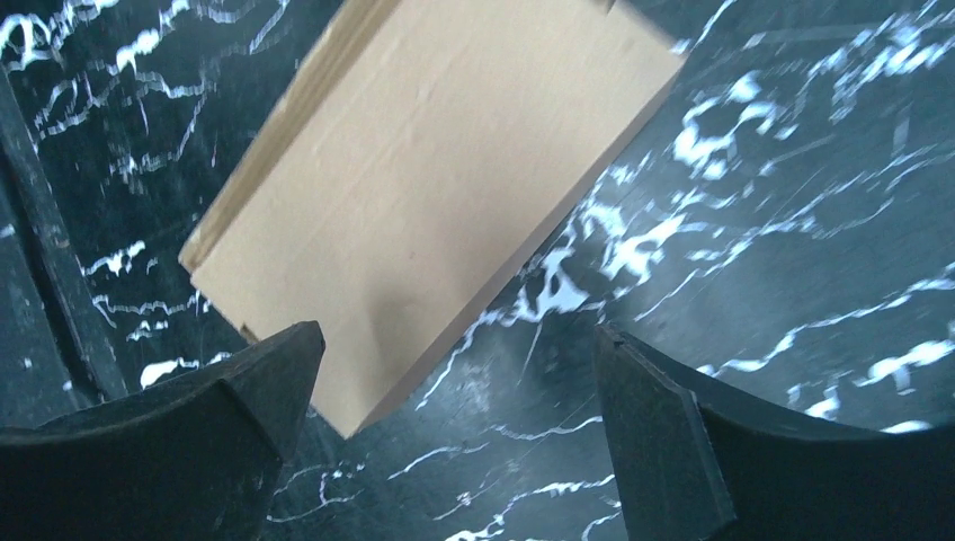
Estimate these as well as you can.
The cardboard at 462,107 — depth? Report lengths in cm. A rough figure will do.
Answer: 17
